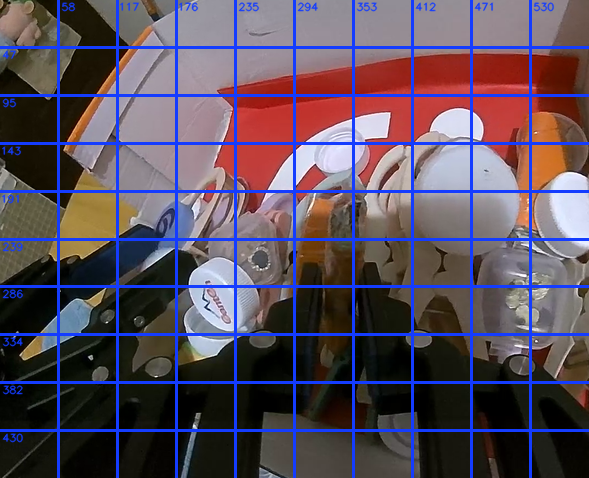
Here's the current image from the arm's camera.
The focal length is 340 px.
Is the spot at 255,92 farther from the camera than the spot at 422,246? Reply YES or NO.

YES

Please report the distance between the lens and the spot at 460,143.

0.103 m

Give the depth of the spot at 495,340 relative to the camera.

0.103 m

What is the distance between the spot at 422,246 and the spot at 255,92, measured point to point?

0.181 m

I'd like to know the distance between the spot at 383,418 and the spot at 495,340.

0.054 m

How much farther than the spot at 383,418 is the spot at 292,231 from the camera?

0.045 m

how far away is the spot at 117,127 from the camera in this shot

0.189 m

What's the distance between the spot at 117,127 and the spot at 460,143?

0.197 m

